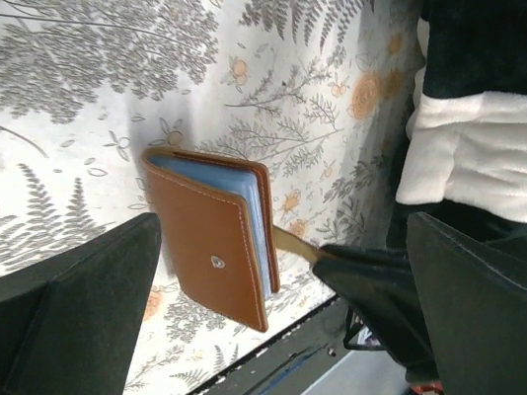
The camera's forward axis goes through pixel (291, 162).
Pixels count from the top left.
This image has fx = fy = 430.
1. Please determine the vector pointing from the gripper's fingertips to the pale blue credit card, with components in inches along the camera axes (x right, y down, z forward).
(-1.1, -0.4, 2.5)
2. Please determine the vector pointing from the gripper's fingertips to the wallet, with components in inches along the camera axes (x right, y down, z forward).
(-1.5, -0.1, 2.3)
